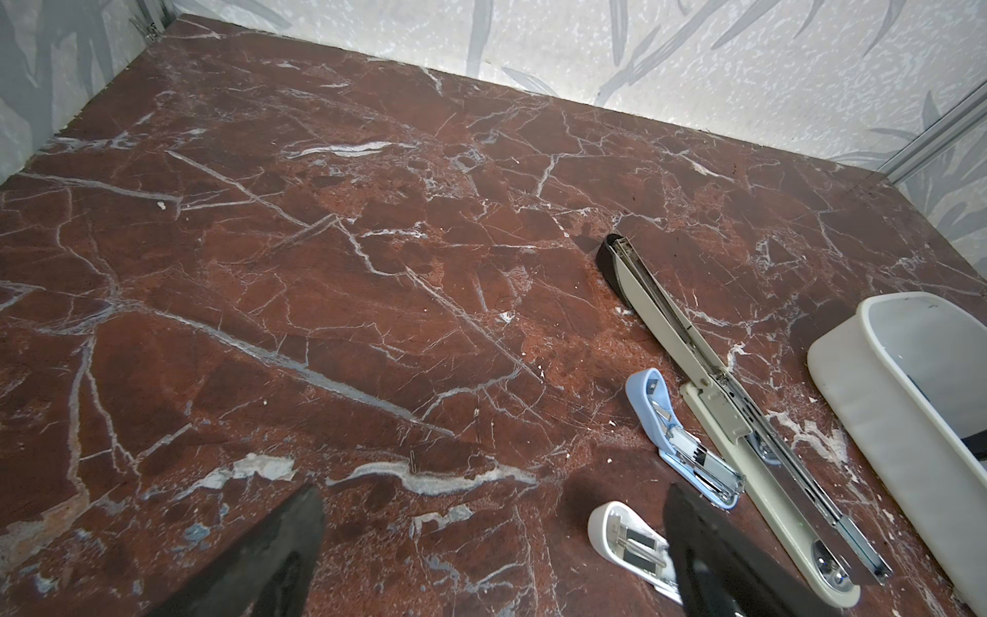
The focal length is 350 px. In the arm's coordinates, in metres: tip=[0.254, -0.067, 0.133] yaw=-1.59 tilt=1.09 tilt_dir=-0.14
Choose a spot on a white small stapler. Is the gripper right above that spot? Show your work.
White small stapler: at (630, 545)
Spot straight below the gripper: (437, 538)
Gap right in the image: about 0.104 m
Gap up in the image: about -0.004 m
Image right, in the arm's axes = (cos(yaw), sin(yaw)) = (cos(-1.59), sin(-1.59)) = (-0.019, -1.000)
Image up, in the arm's axes = (-sin(yaw), cos(yaw)) = (1.000, -0.019)
Move = gap right * image right + gap up * image up = 0.104 * (-0.019, -1.000) + (-0.004) * (1.000, -0.019) = (-0.006, -0.104) m
Target = tip + move = (0.254, -0.067) + (-0.006, -0.104) = (0.248, -0.171) m
Length of the move = sqrt((-0.006)^2 + (-0.104)^2) = 0.104 m
Lined up (within 0.02 m)? 0.104 >= 0.02, so no
